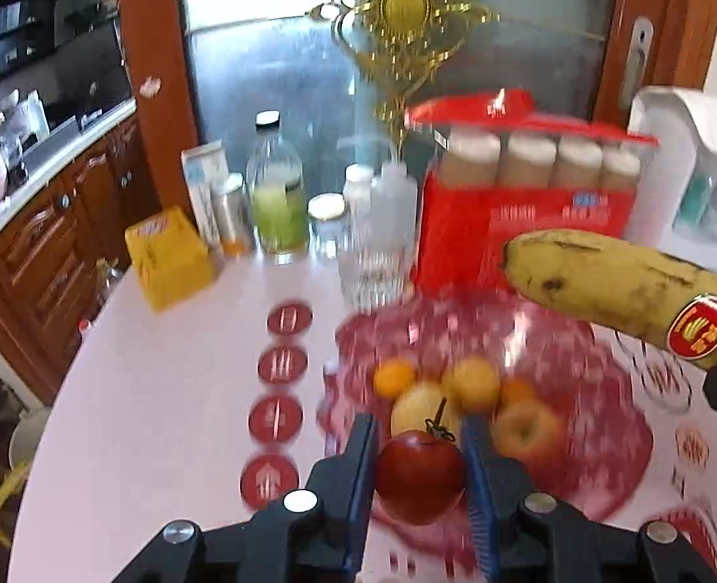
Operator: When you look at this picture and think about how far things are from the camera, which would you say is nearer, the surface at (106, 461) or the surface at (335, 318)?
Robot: The surface at (106, 461).
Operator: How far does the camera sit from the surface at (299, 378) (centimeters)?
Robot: 40.2 cm.
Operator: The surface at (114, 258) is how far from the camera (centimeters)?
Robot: 145.6 cm.
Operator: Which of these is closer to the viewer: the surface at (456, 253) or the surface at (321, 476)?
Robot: The surface at (321, 476).
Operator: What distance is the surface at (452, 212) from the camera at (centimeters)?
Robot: 39.6 cm.
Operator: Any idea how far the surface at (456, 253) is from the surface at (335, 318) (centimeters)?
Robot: 15.4 cm.
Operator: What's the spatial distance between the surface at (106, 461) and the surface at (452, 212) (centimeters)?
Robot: 44.0 cm.
